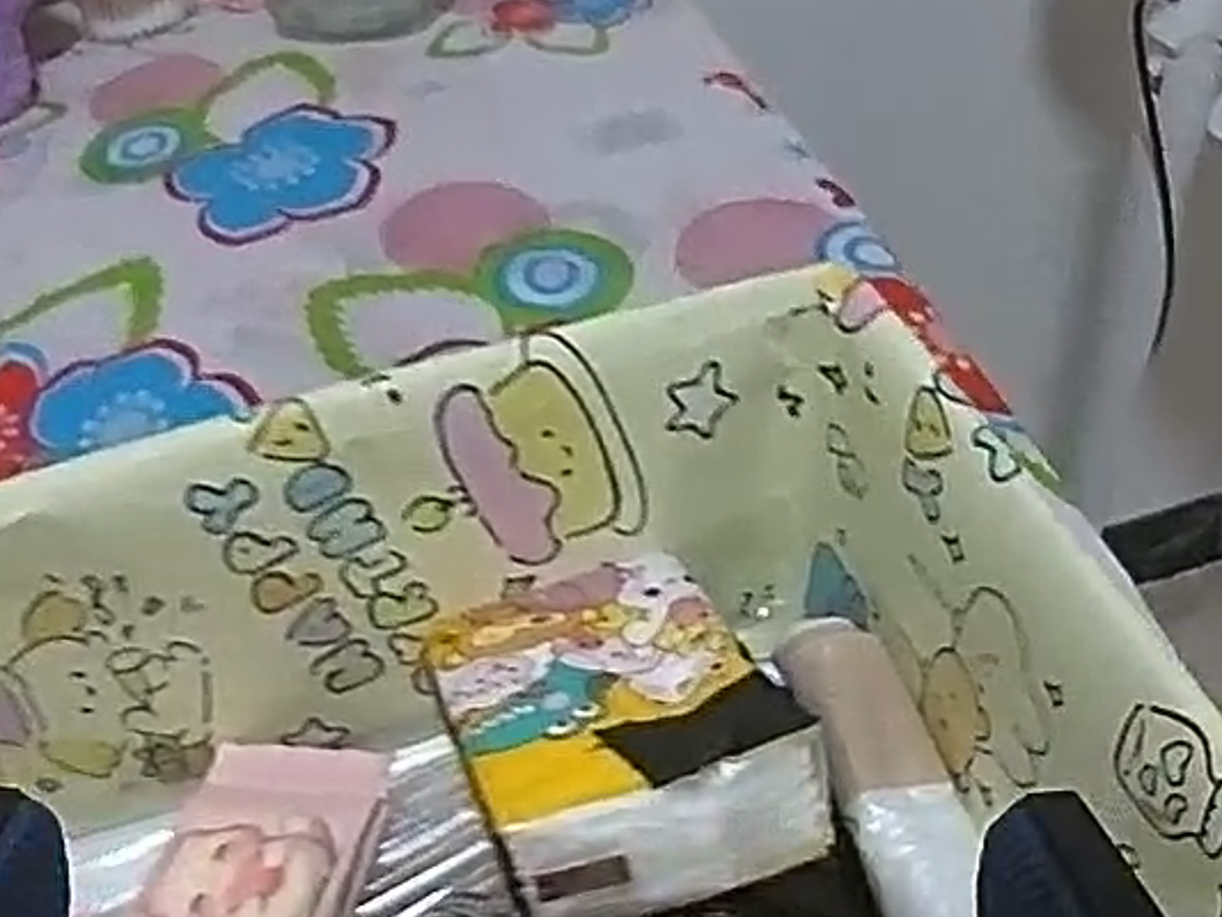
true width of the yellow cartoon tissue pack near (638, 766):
49 millimetres
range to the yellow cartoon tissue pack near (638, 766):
203 millimetres
